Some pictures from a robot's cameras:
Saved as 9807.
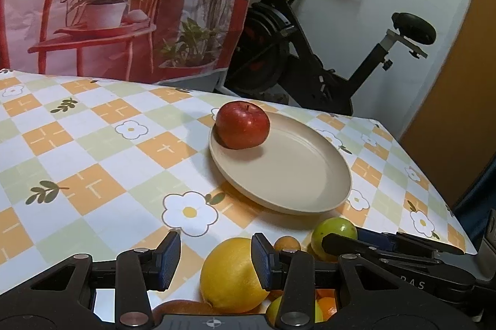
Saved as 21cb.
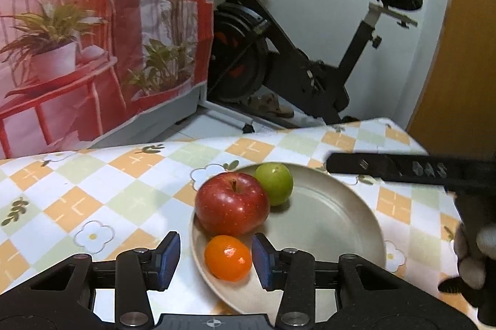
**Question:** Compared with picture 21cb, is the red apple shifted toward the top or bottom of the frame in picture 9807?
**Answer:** top

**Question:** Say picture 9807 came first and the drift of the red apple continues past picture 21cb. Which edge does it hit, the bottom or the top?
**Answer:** the bottom

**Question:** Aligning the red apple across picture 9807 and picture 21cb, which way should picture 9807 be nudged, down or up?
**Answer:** down

